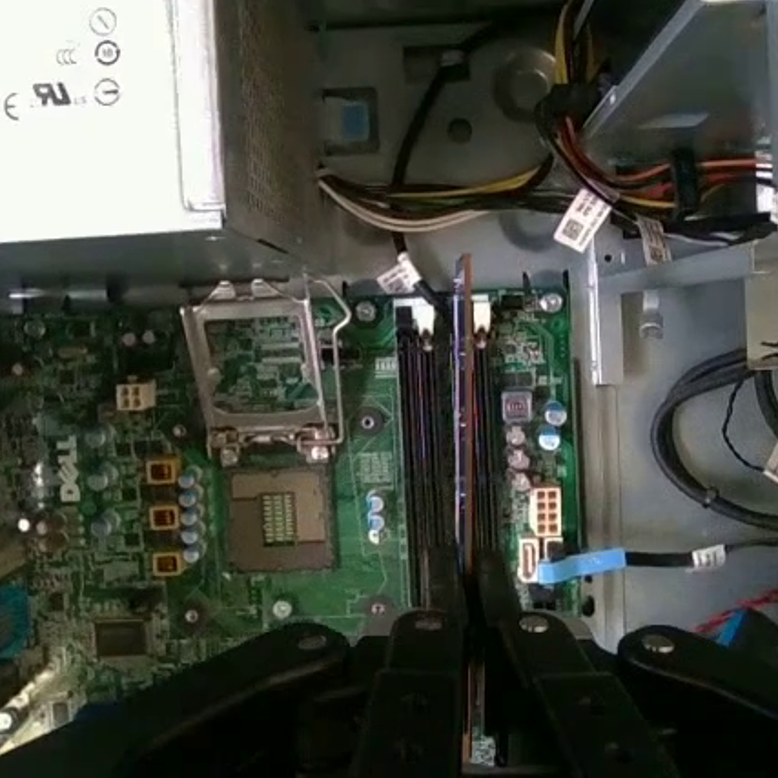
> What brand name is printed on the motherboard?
The motherboard is marked DELL.
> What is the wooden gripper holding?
The gripper is black, not wooden; it holds a thin upright board.
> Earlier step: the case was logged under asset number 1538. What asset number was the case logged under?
The case was logged under asset number 1538.
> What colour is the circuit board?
The circuit board is green.
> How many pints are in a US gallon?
There are 8 US pints in a US gallon.
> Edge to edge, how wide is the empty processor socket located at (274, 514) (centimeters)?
4.0 centimetres.
